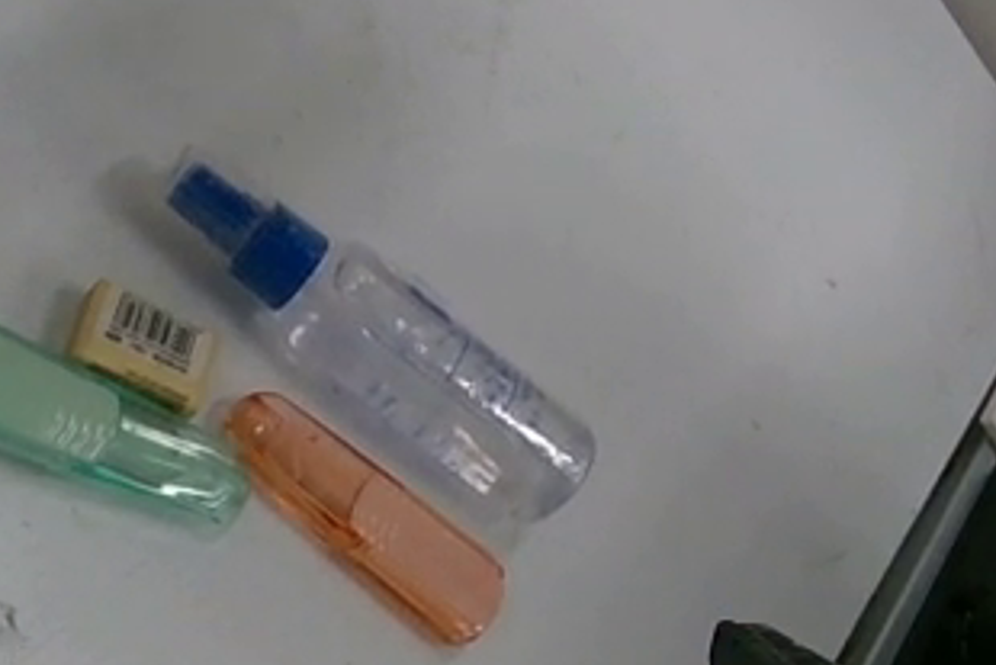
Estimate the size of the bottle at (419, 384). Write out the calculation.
Real size ≈ 13.0 cm
Opposite edges: (176, 178), (561, 504)
Size in pixels = sqrt((561 - 176)^2 + (504 - 178)^2) = 504 px
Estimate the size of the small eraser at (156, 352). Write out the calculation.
Real size ≈ 3.3 cm
Opposite edges: (81, 315), (210, 379)
Size in pixels = sqrt((210 - 81)^2 + (379 - 315)^2) = 144 px
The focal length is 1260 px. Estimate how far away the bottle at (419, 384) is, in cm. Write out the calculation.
Depth = focal length * real size / size in pixels = 1260 * 13.0 / 504 = 32.5 cm
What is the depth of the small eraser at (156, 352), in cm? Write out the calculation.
Depth = focal length * real size / size in pixels = 1260 * 3.3 / 144 = 28.9 cm
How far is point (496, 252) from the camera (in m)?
0.38
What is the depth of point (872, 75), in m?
0.55
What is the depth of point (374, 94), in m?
0.37
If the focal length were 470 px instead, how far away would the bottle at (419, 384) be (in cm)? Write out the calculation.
Depth = focal length * real size / size in pixels = 470 * 13.0 / 504 = 12.1 cm
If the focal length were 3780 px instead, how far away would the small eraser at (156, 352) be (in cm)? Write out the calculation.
Depth = focal length * real size / size in pixels = 3780 * 3.3 / 144 = 86.6 cm
